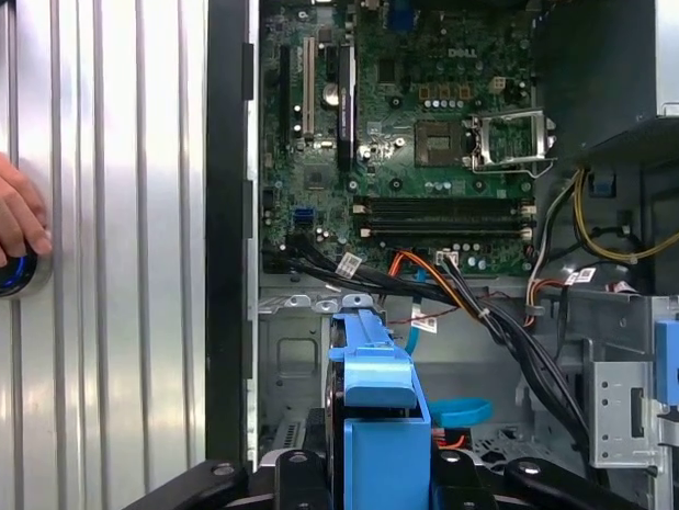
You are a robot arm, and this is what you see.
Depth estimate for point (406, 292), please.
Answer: Around 33.5 cm.
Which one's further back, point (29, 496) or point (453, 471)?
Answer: Point (29, 496).
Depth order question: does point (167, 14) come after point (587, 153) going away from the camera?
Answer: Yes.
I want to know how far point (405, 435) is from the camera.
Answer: Around 10.7 cm.
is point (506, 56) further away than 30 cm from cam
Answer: Yes.
